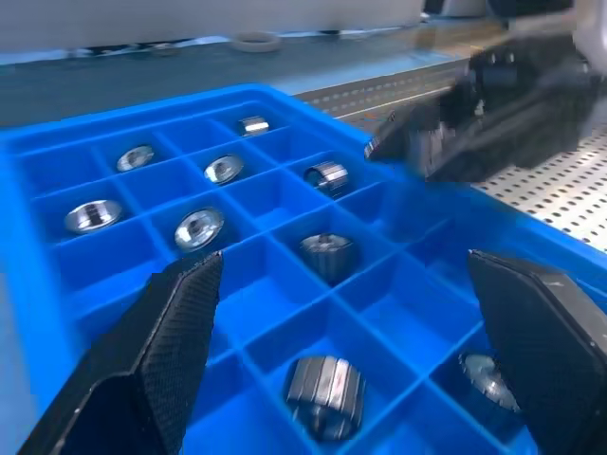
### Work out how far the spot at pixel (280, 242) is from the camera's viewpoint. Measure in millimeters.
about 230 millimeters

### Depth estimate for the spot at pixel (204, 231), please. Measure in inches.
about 9.2 inches

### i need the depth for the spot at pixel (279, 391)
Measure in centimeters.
about 17.6 centimeters

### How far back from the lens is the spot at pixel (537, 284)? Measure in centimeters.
about 7.6 centimeters

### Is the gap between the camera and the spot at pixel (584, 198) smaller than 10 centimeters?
no

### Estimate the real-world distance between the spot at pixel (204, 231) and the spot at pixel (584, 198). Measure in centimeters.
about 34.0 centimeters

